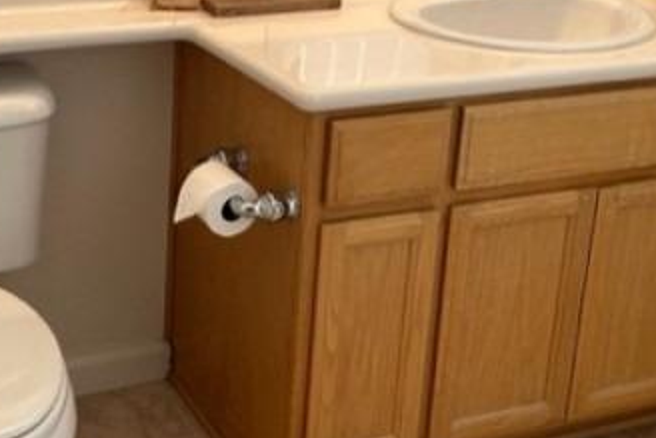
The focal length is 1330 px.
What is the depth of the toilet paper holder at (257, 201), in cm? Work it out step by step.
Opposite edges: (221, 206), (300, 206)
Actual span ≈ 12.3 cm
Apparent span = 300 − 221 = 79 px
Depth = focal length × actual span / apparent span = 1330 × 12.3 / 79 = 207.1 cm
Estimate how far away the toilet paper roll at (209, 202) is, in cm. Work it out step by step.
Opposite edges: (176, 196), (256, 196)
Actual span ≈ 12.6 cm
Apparent span = 256 − 176 = 80 px
Depth = focal length × actual span / apparent span = 1330 × 12.6 / 80 = 209.5 cm
